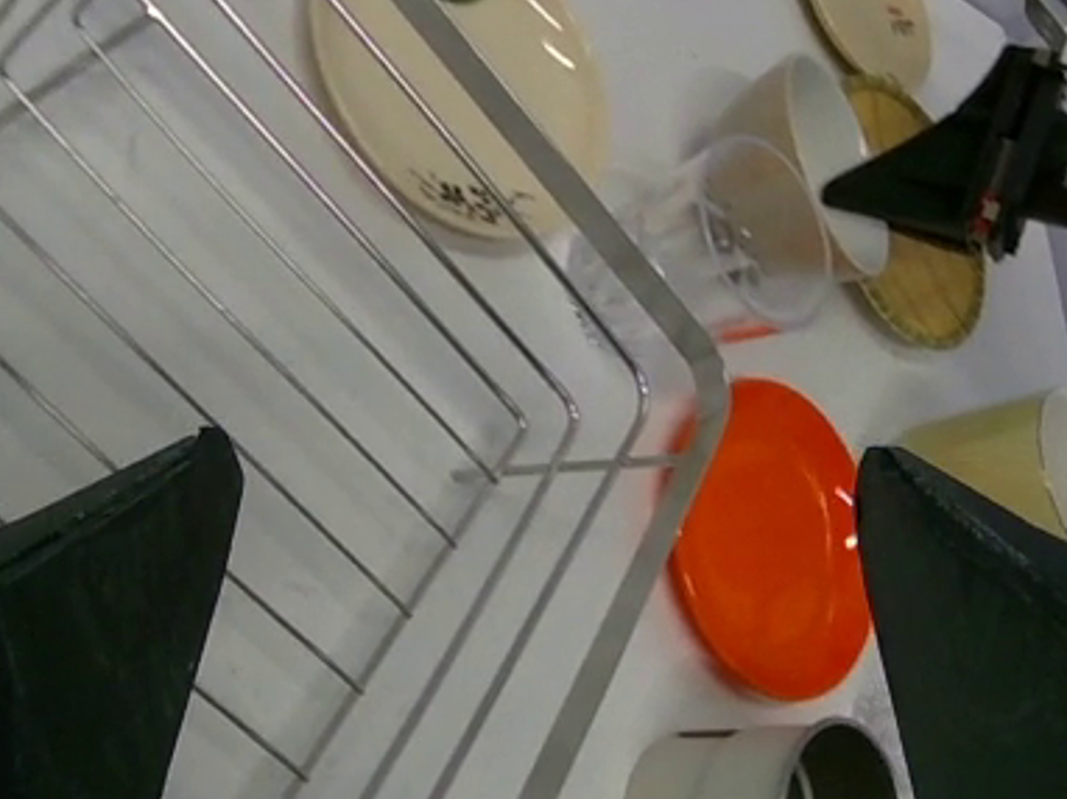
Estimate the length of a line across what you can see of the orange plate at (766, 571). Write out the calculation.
True size ≈ 14.7 cm
Edge pixels: (751, 381), (780, 698)
Size in the image = sqrt((780 - 751)^2 + (698 - 381)^2) = 318 px
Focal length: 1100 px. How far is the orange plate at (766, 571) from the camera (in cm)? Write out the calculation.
Depth = focal length * true size / size in the image = 1100 * 14.7 / 318 = 50.8 cm
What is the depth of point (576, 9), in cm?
54.0
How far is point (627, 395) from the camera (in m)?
0.493
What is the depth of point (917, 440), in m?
0.583
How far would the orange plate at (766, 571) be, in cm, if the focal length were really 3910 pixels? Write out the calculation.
Depth = focal length * true size / size in the image = 3910 * 14.7 / 318 = 180.7 cm
